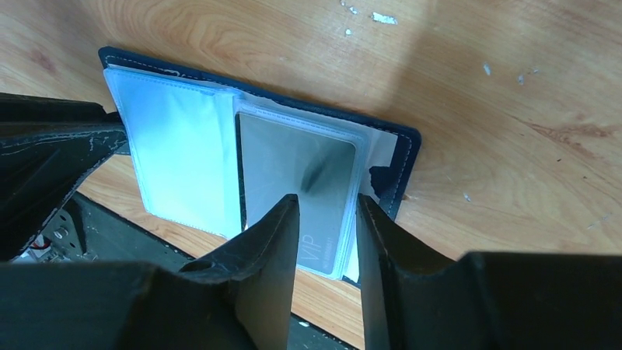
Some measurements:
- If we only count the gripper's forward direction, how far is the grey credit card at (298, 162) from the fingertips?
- 1.6 cm
